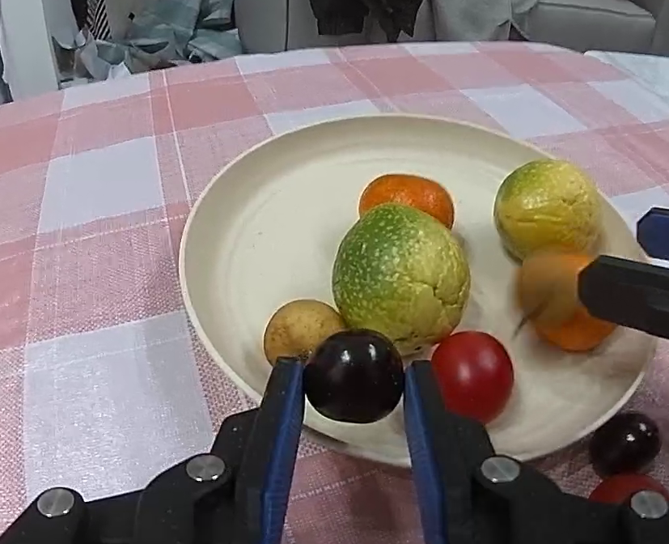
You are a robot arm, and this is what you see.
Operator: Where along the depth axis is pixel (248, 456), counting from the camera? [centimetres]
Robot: Approximately 8.5 cm.
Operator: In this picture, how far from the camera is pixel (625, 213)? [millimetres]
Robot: I'd estimate 251 mm.
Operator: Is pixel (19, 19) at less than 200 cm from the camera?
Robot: yes
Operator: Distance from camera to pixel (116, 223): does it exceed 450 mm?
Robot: no
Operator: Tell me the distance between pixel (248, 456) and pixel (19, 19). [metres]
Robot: Looks like 1.169 m.
